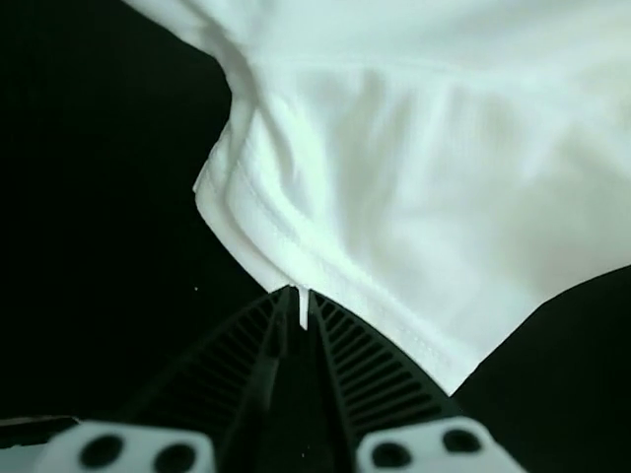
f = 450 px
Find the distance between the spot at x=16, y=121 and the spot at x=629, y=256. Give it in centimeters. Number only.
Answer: 21.4
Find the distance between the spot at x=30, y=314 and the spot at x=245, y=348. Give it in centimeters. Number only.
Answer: 10.2
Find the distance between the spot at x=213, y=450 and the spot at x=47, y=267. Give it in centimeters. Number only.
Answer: 11.1
